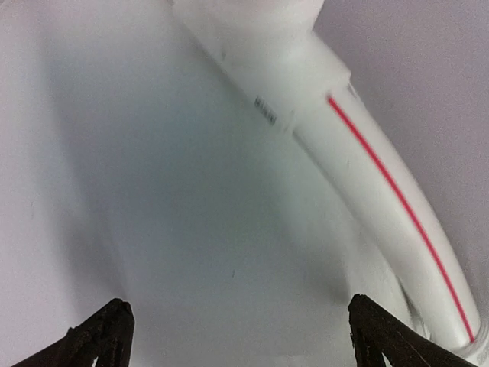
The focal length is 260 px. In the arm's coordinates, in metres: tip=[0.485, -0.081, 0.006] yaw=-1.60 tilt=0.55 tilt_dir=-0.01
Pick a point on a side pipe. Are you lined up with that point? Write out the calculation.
Side pipe: pixel (382, 176)
Spot straight below the gripper: (244, 306)
Gap right in the image: about 0.054 m
Gap up in the image: about 0.054 m
Image right, in the arm's axes = (cos(yaw), sin(yaw)) = (cos(-1.60), sin(-1.60)) = (-0.029, -1.000)
Image up, in the arm's axes = (-sin(yaw), cos(yaw)) = (1.000, -0.029)
Move = gap right * image right + gap up * image up = 0.054 * (-0.029, -1.000) + 0.054 * (1.000, -0.029) = (0.052, -0.056) m
Target = tip + move = (0.485, -0.081) + (0.052, -0.056) = (0.537, -0.137) m
Distance to move = sqrt(0.052^2 + (-0.056)^2) = 0.076 m
Lined up (within 0.02 m)? 0.076 >= 0.02, so no
